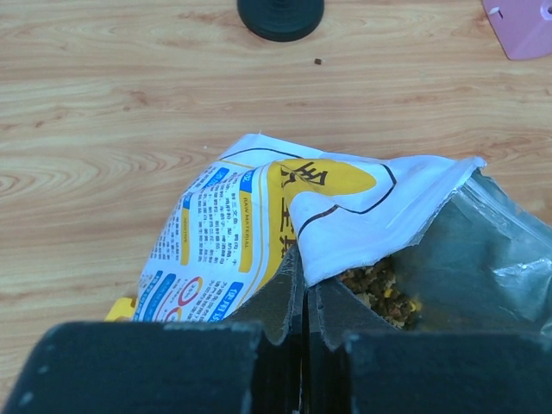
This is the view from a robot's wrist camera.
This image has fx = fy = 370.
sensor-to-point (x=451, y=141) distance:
438 mm
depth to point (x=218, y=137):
440 mm
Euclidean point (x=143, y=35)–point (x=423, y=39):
353 mm
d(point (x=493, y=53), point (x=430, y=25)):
91 mm
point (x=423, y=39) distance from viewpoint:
471 mm
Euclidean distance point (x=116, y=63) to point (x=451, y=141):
414 mm
